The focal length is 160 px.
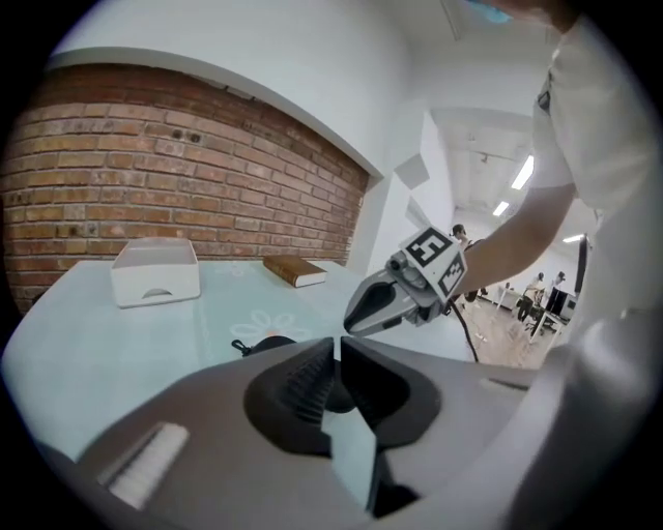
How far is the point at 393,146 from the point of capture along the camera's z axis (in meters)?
0.918

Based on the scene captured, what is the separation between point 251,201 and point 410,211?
1933 mm

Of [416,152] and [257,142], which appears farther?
[416,152]

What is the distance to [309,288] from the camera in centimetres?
53.0

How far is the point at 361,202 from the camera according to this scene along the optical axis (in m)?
1.114

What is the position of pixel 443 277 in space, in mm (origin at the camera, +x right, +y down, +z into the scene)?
(134, 19, 166)

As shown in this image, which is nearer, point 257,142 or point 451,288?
point 451,288

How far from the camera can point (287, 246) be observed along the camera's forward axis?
0.803 m

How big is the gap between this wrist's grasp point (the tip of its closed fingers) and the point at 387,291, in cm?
15.3

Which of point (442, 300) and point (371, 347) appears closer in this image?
point (371, 347)

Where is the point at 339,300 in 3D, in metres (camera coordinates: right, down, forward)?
(0.018, 0.126, 0.498)

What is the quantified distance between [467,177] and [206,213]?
4.717 metres

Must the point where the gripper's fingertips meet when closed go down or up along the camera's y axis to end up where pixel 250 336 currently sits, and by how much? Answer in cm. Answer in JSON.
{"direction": "down", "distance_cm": 8.6}

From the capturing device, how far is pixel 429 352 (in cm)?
32.4

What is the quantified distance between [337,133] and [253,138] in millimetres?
376

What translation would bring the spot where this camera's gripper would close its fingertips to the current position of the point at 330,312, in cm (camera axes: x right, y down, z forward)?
(-1.6, 8.6, 31.0)

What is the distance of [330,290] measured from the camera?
56.0cm

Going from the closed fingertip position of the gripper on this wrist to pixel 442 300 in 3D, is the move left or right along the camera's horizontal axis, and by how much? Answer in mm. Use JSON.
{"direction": "right", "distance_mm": 139}

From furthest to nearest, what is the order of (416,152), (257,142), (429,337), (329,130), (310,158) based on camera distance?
(416,152), (310,158), (329,130), (257,142), (429,337)

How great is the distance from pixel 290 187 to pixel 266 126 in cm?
29.7

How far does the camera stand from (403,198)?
1168 mm

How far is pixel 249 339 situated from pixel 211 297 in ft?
0.542

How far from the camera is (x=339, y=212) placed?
99.2cm

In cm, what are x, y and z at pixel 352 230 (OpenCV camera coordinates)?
(14.3, -24.0, 115.5)

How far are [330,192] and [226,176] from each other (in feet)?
1.864

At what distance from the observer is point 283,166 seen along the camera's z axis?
0.633m

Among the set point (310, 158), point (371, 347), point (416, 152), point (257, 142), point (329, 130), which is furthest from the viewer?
point (416, 152)
